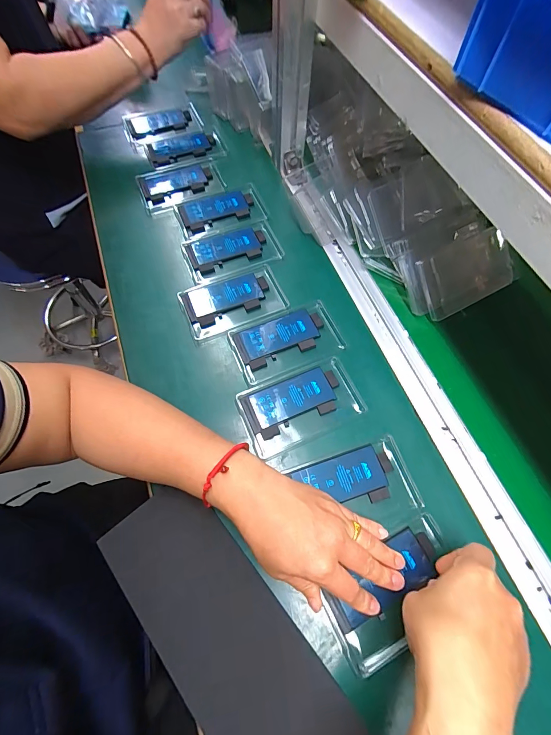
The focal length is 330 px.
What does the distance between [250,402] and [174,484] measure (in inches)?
4.52

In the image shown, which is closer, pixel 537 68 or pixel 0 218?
pixel 537 68

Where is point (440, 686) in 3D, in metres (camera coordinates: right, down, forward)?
(0.097, 0.188, 0.197)

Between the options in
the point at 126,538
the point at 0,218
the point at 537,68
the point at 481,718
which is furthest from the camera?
the point at 0,218

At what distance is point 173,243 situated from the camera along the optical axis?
0.472 m

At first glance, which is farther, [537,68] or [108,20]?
[108,20]

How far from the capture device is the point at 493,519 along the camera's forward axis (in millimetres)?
340

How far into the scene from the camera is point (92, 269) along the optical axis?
75.6cm

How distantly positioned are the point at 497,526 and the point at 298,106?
22.96 inches

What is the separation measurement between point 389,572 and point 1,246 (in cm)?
90.2

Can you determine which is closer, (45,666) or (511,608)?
(45,666)

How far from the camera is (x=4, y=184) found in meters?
0.584

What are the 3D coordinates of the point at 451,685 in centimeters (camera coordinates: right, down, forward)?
(10.3, 18.6, 19.6)

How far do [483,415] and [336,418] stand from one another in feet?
0.786

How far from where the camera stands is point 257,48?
1.703ft

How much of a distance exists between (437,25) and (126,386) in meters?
0.524

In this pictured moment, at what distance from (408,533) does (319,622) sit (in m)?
0.114

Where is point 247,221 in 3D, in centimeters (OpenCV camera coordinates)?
(-4.1, -21.4, 49.1)

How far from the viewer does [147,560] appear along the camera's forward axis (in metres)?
0.318

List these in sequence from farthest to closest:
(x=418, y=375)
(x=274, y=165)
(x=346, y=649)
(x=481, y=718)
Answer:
(x=274, y=165)
(x=418, y=375)
(x=346, y=649)
(x=481, y=718)

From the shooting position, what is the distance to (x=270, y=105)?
1.605ft

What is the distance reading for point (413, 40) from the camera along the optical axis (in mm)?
280

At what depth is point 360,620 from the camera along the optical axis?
29.3cm
